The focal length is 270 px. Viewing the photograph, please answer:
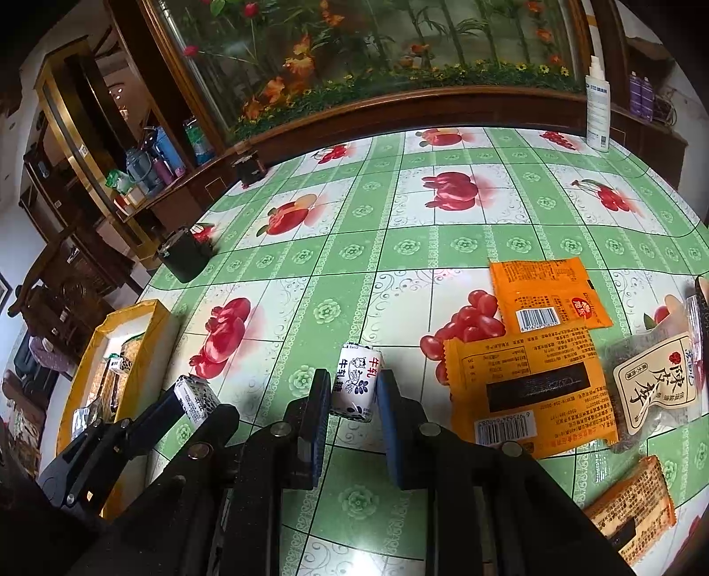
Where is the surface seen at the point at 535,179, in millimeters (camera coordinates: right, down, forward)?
(219, -150, 242)

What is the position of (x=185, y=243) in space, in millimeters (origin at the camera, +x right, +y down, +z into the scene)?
(-216, -82, 304)

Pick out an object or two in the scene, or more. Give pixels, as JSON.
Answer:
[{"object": "yellow box", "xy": [146, 319]}, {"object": "clear plum bag", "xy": [651, 390]}]

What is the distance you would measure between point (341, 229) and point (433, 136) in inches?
10.72

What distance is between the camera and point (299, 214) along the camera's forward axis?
0.33 m

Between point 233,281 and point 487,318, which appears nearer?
point 487,318

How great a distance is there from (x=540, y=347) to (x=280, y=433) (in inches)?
5.26

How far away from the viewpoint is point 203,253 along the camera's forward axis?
333 millimetres

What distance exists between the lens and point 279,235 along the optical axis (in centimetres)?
31.4

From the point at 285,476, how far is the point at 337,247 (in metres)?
0.22

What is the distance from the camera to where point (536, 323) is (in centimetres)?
13.9

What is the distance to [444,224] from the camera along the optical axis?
23.6cm

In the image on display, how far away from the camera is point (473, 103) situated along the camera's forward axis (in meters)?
0.77

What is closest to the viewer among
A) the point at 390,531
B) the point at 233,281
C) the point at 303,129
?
the point at 390,531

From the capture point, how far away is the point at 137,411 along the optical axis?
0.17m

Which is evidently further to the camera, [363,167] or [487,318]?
[363,167]

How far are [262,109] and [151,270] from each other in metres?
1.74

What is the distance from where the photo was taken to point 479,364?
0.13m
